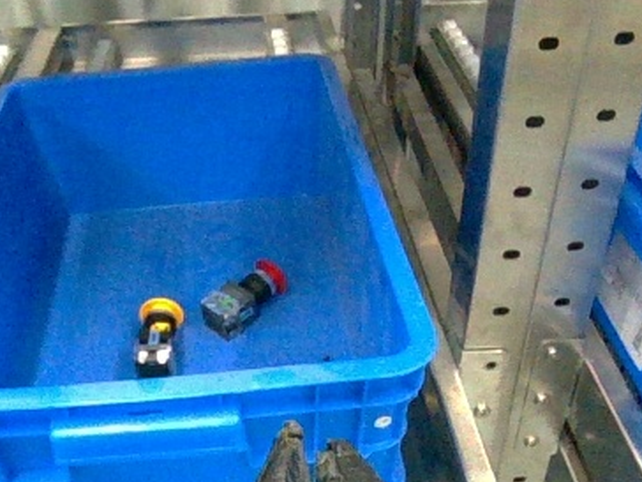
Give an estimate of the distance between the yellow button near 156,329 and the red button near 246,297. Measure in inches. Format: JSON
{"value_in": 3.5}
What is the depth value of the box near 147,396 in inches? Format: JSON
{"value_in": 14.0}
How distant is pixel 607,177 from the box near 147,396 in inches? Format: JSON
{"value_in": 13.3}
Depth reading at the yellow button near 156,329 in inches? Format: JSON
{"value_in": 23.3}
how far apart pixel 517,301 and the perforated steel post near 561,138
Measure in inches. Format: JSON
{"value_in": 5.1}
Guess how far pixel 607,177 is from the lens. Measure in inches. Format: JSON
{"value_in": 19.5}
I'd like the distance from the camera to the red button near 246,297. Measure in inches. Format: JSON
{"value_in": 24.9}
Distance of pixel 524,424 from the lens in inches? Format: JSON
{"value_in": 23.9}
